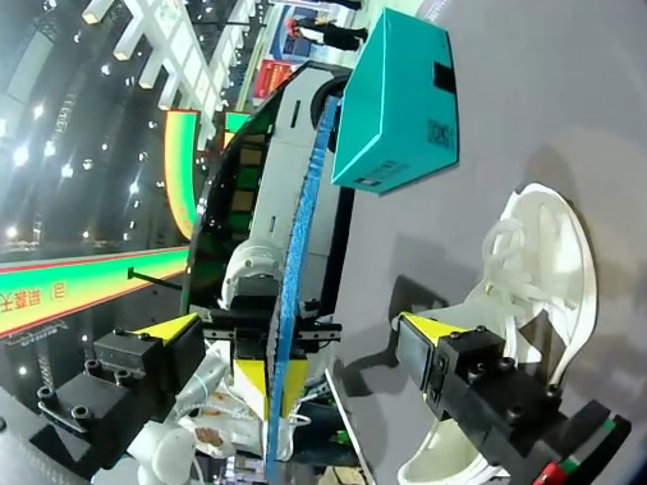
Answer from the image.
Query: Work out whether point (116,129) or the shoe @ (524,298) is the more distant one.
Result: Point (116,129)
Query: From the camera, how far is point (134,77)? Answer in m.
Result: ~4.222 metres
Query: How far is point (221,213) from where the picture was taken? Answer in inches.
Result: ~101.2 inches
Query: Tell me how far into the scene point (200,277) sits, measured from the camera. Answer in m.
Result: ~2.568 metres
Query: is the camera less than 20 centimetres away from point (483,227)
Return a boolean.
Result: False
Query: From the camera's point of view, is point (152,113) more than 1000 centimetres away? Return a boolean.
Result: False
